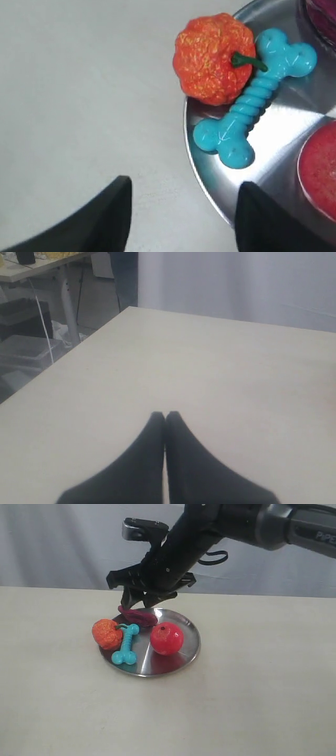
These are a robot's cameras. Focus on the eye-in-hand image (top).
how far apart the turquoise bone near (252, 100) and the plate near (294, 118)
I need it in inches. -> 1.8 inches or so.
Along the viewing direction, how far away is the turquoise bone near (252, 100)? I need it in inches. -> Roughly 10.6 inches from the viewpoint.
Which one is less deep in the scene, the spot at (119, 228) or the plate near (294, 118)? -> Pretty sure it's the spot at (119, 228).
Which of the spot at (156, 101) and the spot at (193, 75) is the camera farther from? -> The spot at (156, 101) lies farther out.
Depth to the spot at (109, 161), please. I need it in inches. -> Somewhere near 13.4 inches.
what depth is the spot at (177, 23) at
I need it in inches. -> Around 13.5 inches.
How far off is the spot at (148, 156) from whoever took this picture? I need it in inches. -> It's about 12.9 inches away.
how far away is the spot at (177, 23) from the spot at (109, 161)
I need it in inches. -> Somewhere around 6.5 inches.
